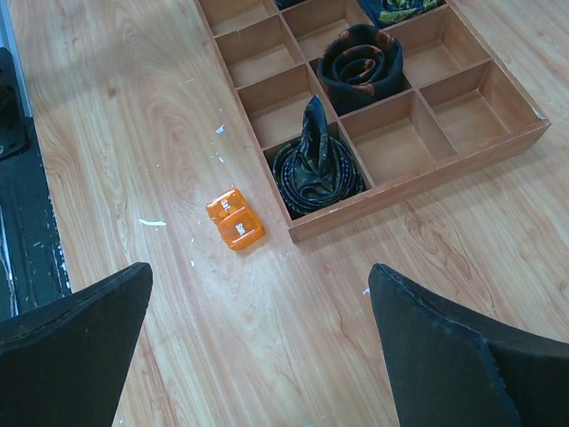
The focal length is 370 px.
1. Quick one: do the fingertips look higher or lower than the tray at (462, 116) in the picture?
In the picture, the fingertips appear lower than the tray at (462, 116).
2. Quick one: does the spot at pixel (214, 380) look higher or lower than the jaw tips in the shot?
The spot at pixel (214, 380) is lower in the shot.
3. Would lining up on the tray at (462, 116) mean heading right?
yes
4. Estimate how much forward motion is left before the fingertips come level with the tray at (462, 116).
The approach-axis offset between the TCP and the tray at (462, 116) is 26.6 cm.
